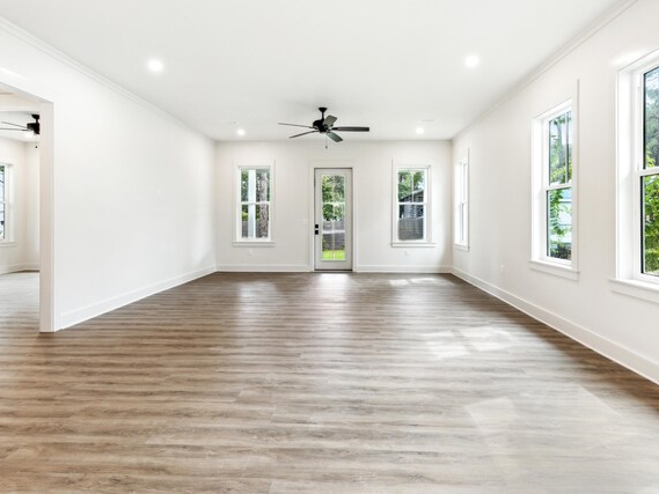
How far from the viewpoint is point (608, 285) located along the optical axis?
322 cm

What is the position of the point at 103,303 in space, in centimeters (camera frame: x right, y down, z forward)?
(-268, 67, 497)

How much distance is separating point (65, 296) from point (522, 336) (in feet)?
15.0

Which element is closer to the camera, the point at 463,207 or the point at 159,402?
the point at 159,402

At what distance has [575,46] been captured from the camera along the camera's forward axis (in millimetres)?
3742

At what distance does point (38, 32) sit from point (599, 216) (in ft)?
17.0

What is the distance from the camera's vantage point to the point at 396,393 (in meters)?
2.49

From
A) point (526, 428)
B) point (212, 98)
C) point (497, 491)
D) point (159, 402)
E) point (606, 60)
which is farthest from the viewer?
point (212, 98)

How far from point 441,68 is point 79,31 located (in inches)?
143

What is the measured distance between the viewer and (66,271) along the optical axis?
434cm

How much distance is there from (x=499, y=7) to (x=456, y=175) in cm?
518

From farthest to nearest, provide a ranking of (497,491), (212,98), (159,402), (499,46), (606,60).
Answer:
(212,98), (499,46), (606,60), (159,402), (497,491)

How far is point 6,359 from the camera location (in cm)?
325

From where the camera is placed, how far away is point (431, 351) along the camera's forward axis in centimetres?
333

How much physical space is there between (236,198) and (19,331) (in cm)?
532

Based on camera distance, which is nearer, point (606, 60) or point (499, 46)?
point (606, 60)

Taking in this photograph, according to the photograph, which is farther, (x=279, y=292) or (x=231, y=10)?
(x=279, y=292)

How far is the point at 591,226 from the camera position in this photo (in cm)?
349

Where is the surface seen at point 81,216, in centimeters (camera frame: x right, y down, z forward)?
(-272, -33, 460)

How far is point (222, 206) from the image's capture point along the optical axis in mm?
9011

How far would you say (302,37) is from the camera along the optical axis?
386cm

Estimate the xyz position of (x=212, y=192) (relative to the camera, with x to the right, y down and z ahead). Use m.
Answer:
(-2.49, -1.16, 8.84)

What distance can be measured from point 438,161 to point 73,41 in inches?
262
